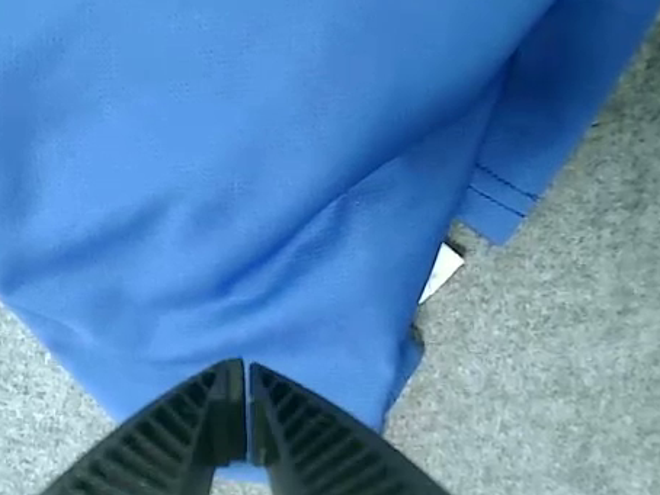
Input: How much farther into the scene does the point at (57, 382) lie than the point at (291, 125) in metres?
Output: About 0.081m.
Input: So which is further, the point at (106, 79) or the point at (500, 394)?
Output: The point at (500, 394).
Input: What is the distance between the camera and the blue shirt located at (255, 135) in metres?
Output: About 0.186m.
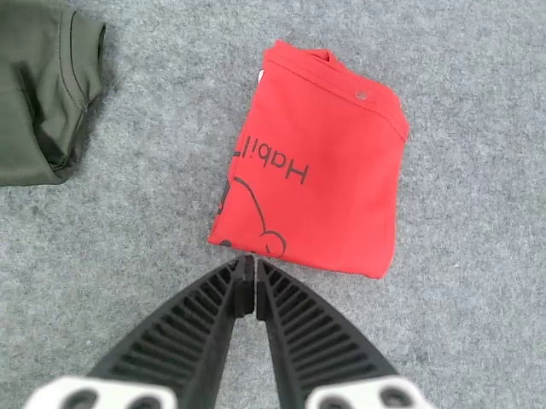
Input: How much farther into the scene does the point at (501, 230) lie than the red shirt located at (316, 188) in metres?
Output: About 0.083m.
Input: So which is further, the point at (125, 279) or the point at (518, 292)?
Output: The point at (518, 292).
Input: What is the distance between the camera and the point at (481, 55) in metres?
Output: About 0.406m.
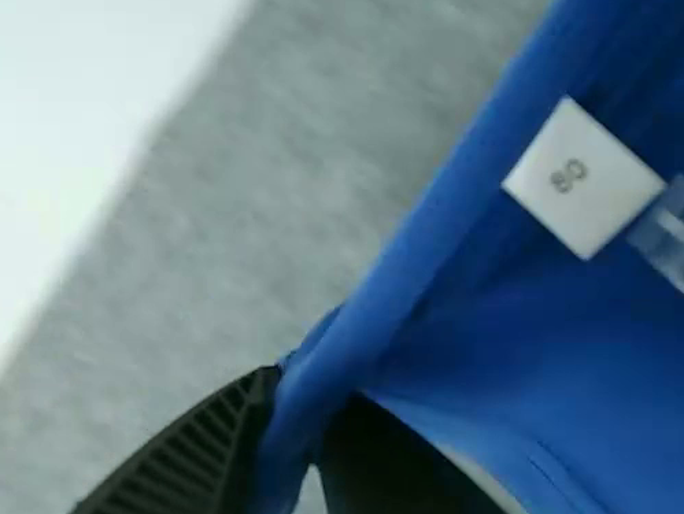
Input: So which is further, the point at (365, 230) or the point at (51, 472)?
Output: The point at (51, 472).
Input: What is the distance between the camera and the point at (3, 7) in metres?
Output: About 0.233m.
